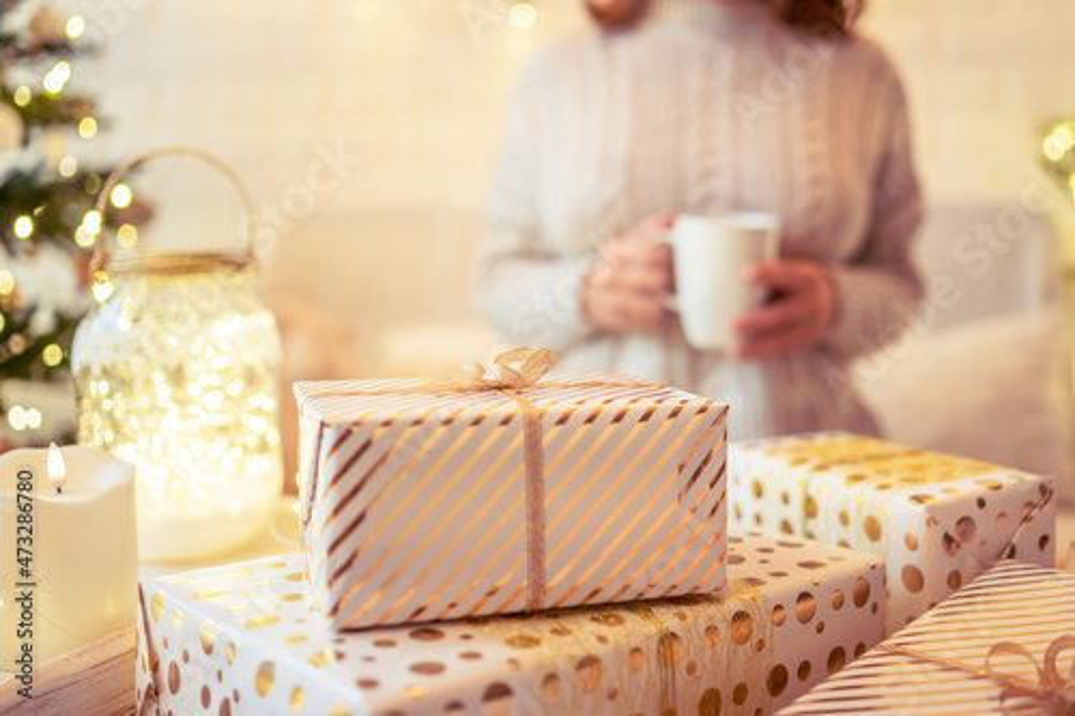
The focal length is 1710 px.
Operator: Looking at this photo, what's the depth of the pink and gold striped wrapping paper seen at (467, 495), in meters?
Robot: 0.861 meters
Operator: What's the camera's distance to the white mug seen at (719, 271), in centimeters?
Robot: 136.8 centimeters
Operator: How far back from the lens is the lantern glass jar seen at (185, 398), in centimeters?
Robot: 110.3 centimeters
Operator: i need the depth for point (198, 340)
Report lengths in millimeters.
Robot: 1111 millimeters
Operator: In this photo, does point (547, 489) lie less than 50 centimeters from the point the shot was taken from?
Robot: nope
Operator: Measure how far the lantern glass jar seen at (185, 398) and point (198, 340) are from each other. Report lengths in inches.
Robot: 1.5 inches
